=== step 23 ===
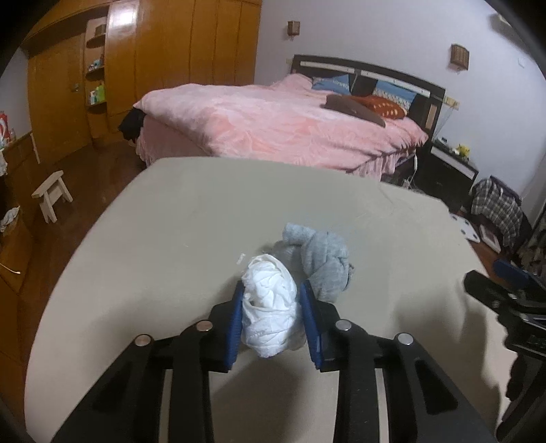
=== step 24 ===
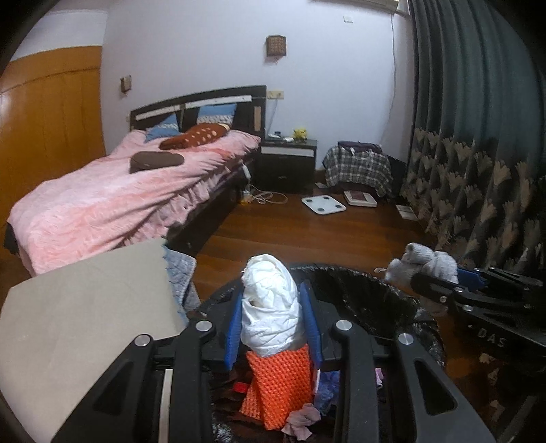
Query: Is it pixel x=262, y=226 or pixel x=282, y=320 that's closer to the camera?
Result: Pixel x=282, y=320.
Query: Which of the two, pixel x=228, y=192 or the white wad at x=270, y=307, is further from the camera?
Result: Pixel x=228, y=192.
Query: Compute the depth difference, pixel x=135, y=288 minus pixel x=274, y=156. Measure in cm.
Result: -142 centimeters.
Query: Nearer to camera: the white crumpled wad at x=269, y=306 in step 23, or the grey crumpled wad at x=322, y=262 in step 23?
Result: The white crumpled wad.
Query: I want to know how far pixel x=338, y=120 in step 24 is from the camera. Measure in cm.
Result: 175 centimeters.
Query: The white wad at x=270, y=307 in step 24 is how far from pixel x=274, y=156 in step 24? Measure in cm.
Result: 176 centimeters.
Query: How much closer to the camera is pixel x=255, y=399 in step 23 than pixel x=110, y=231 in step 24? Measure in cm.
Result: 46 centimeters.
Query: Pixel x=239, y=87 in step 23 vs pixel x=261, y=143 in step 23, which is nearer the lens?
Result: Pixel x=261, y=143 in step 23.
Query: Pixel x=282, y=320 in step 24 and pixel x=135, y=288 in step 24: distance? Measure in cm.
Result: 33 centimeters.
